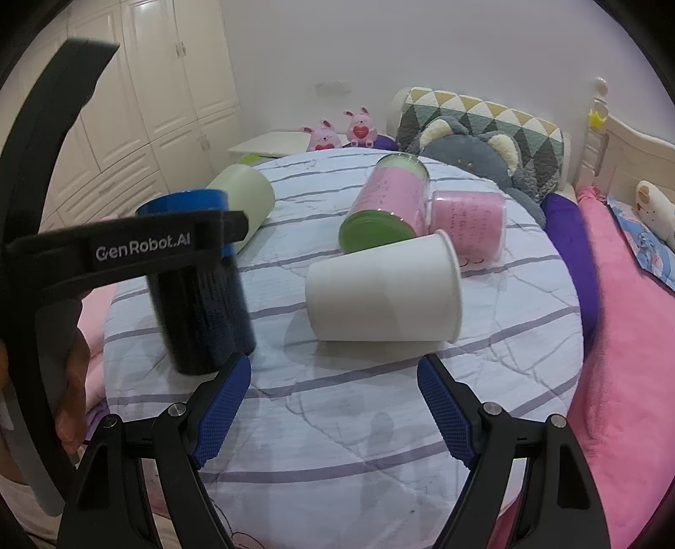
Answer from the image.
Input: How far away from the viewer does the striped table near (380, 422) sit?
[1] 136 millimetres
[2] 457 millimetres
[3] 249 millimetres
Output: [1] 136 millimetres
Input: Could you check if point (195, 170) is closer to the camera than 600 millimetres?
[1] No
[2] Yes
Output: [1] No
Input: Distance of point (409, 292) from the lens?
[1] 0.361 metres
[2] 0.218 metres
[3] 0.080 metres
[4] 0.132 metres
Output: [4] 0.132 metres
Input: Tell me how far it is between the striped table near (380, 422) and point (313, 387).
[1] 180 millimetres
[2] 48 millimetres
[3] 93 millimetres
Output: [2] 48 millimetres
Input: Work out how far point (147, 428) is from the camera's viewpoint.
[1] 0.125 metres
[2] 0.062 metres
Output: [2] 0.062 metres
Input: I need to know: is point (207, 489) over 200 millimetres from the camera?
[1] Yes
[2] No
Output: [2] No
